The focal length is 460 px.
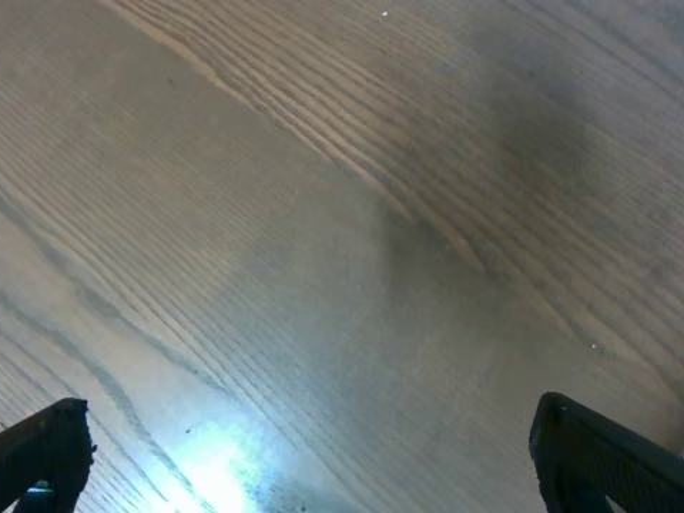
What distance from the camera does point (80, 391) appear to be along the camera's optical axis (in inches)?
12.98

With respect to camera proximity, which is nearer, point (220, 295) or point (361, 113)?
point (220, 295)

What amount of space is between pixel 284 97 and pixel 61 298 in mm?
238

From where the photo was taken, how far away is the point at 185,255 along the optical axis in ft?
1.143

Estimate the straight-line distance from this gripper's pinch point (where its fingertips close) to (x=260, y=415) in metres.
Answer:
0.250

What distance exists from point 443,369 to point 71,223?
0.309 m

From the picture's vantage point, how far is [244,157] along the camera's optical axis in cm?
36.3

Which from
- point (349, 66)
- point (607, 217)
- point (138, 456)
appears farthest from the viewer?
point (349, 66)

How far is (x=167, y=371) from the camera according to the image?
1.091 feet

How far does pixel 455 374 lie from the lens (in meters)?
0.333

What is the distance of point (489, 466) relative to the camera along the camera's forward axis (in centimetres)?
32.1

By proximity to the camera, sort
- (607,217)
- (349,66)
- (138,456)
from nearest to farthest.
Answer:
1. (138,456)
2. (607,217)
3. (349,66)

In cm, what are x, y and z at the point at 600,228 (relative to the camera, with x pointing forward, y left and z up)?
(35.1, -18.6, 2.0)

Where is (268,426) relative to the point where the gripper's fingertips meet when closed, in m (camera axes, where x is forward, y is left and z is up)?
(0.231, 0.043, -0.087)

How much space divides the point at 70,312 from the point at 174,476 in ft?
0.483

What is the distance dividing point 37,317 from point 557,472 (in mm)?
374

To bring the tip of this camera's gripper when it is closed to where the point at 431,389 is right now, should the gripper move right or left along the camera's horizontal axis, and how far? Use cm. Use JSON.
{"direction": "right", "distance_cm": 7.1}

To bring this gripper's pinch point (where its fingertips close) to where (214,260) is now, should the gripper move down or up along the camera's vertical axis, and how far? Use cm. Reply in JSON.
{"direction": "up", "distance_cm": 3.1}

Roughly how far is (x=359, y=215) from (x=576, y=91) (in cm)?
19.3

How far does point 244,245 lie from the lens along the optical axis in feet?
1.148

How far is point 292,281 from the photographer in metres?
0.345

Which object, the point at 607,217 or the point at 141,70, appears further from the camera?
the point at 141,70

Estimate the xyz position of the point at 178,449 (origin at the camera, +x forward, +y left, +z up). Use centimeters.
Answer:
(32.3, 11.8, -13.9)

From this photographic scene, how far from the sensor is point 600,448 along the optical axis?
0.077 meters

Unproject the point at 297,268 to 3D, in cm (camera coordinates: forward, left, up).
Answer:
(34.7, 3.4, -0.9)

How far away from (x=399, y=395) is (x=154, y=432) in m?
0.179

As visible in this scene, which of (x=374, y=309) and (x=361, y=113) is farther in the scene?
(x=361, y=113)
